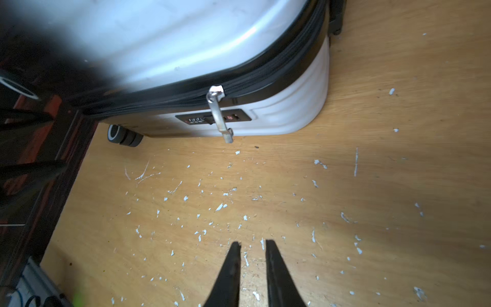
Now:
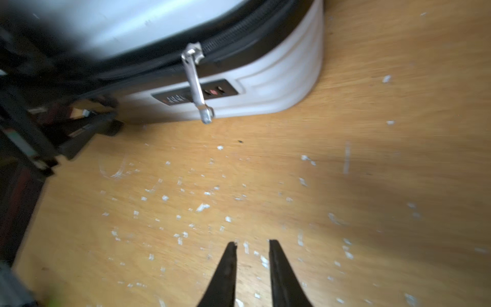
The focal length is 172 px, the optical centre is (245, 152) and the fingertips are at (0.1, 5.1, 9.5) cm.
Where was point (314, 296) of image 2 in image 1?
[327, 289]
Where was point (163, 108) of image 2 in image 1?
[184, 126]
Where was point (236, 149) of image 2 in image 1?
[253, 154]
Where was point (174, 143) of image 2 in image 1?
[194, 148]
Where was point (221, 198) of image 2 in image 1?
[239, 199]
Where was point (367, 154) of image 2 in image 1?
[375, 158]
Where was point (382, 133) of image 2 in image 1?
[388, 140]
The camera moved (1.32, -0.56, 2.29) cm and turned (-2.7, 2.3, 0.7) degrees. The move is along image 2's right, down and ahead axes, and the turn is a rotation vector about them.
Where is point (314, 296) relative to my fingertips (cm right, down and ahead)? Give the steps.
In image 1: (327, 289)
Lens distortion: small
Without the rotation = (327, 289) rotated by (2.7, -2.3, -0.7) degrees = (318, 273)
Shift in y = 273 − 296 = -23 px
Pixels from centre = 273 − 152 = 121 px
Depth = (focal length × move down − pixels from centre × move ahead) / shift = (172 × (-0.56) − 121 × 2.29) / (-23) = (-96.32 − 277.09) / (-23) = -373.41 / (-23) = 16.2 cm
Right of the camera ≈ 6.4 cm
Down from the camera ≈ 12.7 cm
Offset = (right, down, depth) − fingertips = (6.4, 12.7, 16.2) − (0.1, 5.1, 9.5) = (6.3, 7.6, 6.7) cm
Between the fingers? no
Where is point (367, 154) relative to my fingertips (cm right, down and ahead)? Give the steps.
In image 1: (375, 158)
Lens distortion: small
Without the rotation = (375, 158) rotated by (2.7, -2.3, -0.7) degrees = (364, 148)
Shift in y = 148 − 154 = -6 px, too small to triangulate
Depth ≈ 17.1 cm
Right of the camera = (x − centre x) × depth / focal length = (367 − 245) × 17.1 / 172 = 12.1 cm
Down from the camera = (y − centre y) × depth / focal length = (154 − 152) × 17.1 / 172 = 0.2 cm
Offset = (right, down, depth) − fingertips = (12.1, 0.2, 17.1) − (0.1, 5.1, 9.5) = (12.0, -4.9, 7.6) cm
Between the fingers? no
